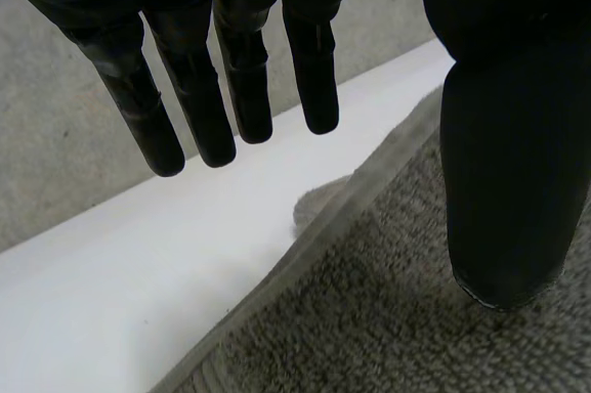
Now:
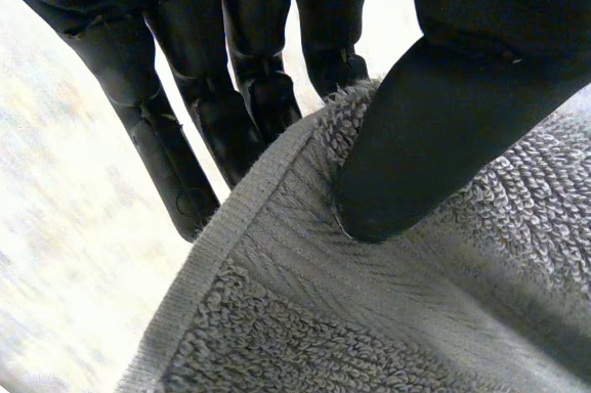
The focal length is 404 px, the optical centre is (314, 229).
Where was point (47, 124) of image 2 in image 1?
out of view
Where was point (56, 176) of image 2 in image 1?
out of view
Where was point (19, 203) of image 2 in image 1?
out of view
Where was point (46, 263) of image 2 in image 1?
out of view
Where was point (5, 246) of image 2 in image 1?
out of view
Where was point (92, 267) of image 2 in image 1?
out of view
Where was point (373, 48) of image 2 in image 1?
out of view
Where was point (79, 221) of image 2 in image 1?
out of view
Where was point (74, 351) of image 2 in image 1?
out of view
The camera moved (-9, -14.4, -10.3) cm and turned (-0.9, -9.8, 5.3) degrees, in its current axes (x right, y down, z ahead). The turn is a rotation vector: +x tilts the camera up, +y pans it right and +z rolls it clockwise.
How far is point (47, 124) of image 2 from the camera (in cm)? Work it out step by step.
Match in image 1: out of view, so can't triangulate
Depth ≈ 52.8 cm
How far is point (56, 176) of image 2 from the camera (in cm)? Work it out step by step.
Match in image 1: out of view, so can't triangulate
Depth ≈ 54.7 cm
